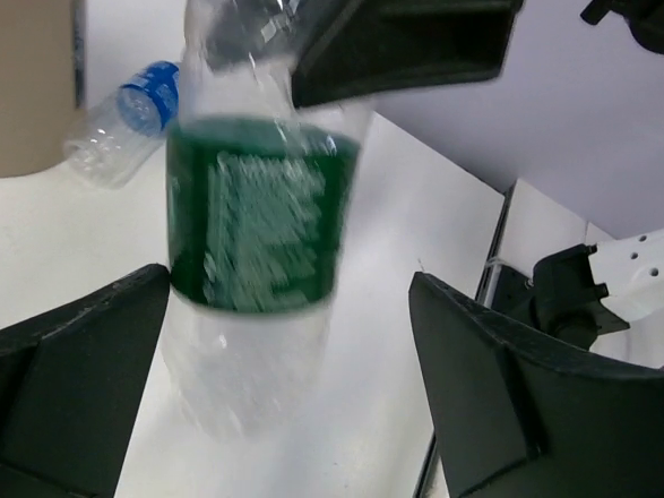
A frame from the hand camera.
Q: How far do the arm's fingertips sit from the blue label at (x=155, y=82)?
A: Around 41.7 cm
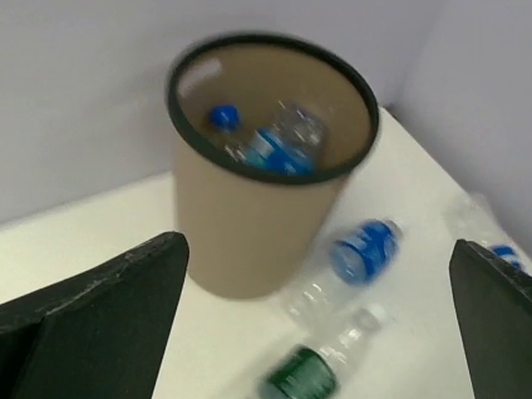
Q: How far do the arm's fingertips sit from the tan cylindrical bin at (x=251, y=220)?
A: Around 30.3 cm
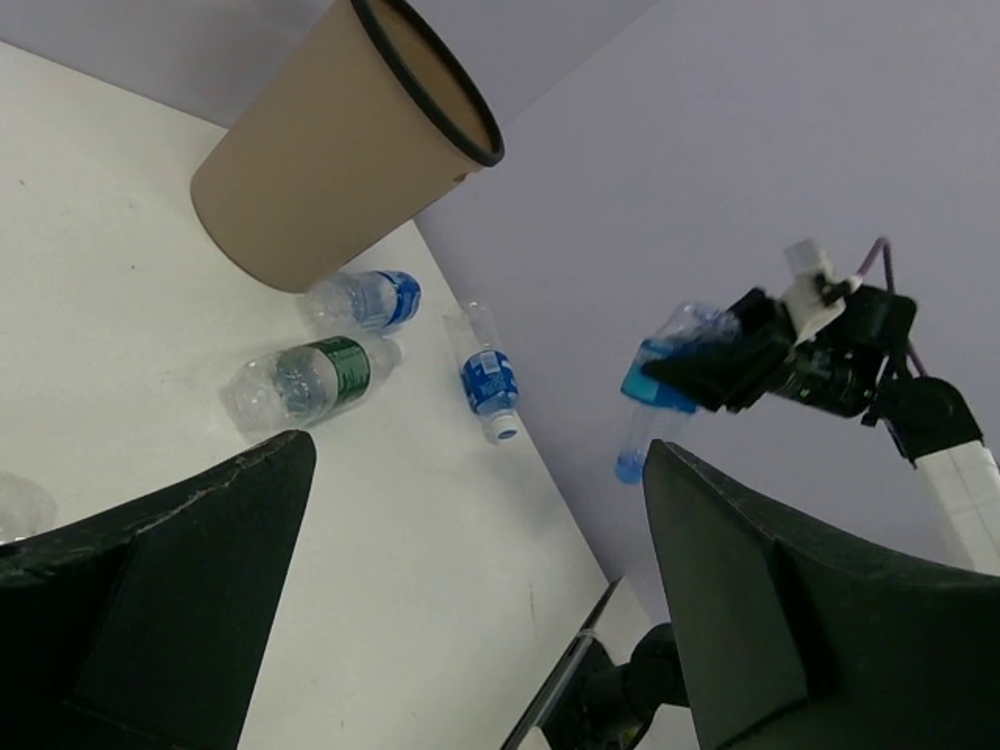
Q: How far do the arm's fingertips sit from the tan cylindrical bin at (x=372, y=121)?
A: Around 41.7 cm
